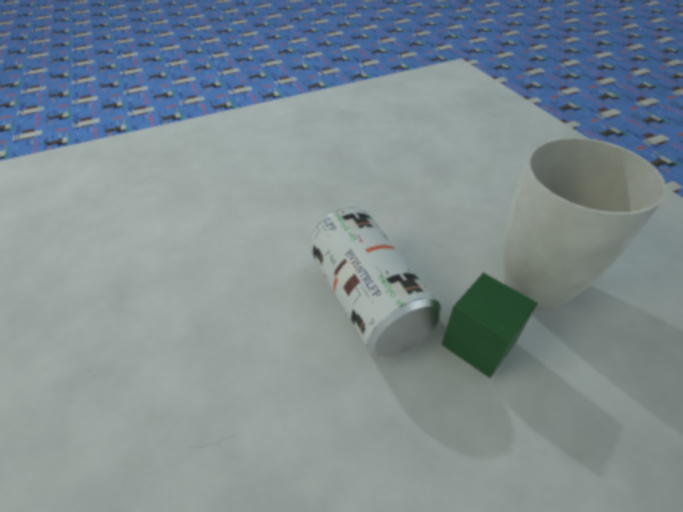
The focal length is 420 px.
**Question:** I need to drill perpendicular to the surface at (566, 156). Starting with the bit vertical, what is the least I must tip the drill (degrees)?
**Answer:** 89

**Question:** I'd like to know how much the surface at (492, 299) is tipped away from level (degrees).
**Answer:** 0

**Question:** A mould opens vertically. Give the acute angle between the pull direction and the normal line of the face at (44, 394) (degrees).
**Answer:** 0

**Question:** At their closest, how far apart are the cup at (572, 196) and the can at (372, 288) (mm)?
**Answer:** 76

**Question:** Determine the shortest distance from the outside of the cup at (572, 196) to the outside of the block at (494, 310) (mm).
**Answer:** 27

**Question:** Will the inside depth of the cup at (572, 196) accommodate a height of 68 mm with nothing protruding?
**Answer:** yes

